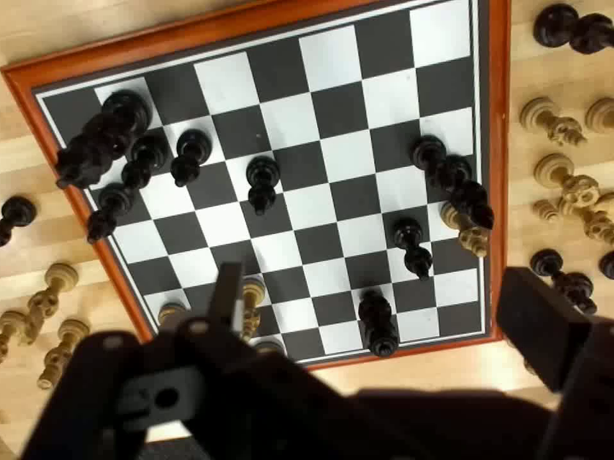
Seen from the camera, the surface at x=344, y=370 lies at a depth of 0.534 metres.
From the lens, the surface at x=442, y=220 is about 0.421 metres away.
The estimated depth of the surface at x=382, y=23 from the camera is 0.335 metres.
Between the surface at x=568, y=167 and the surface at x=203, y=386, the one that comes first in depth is the surface at x=203, y=386.
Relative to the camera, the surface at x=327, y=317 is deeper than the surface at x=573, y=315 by 0.348 metres.
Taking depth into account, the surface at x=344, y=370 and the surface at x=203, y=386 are 0.448 metres apart.
